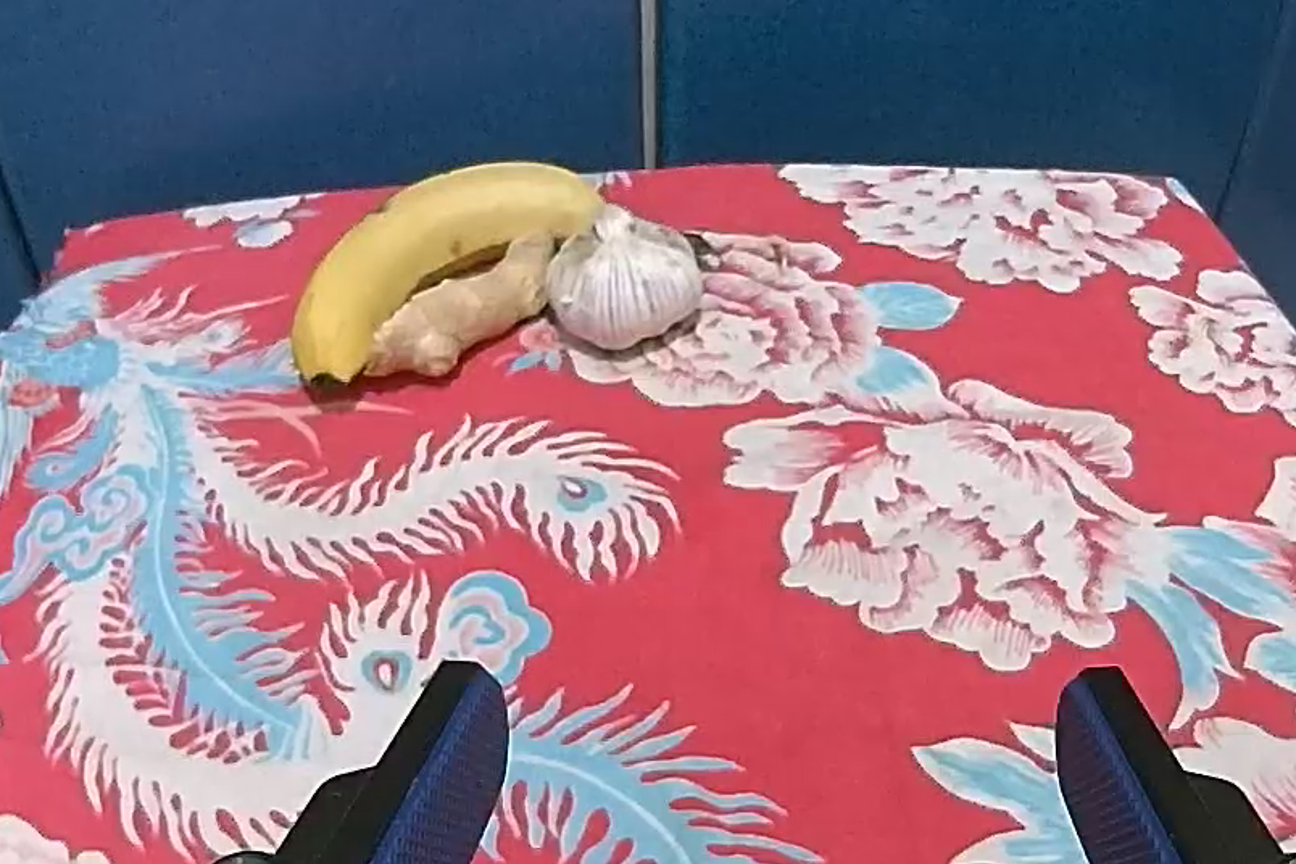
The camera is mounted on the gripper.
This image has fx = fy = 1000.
Determine whether the garlic bulb is wider than 0.03 m.
Yes.

What distance is there between the banana at <458, 215> and the garlic bulb at <619, 281> (m)?
0.085 m.

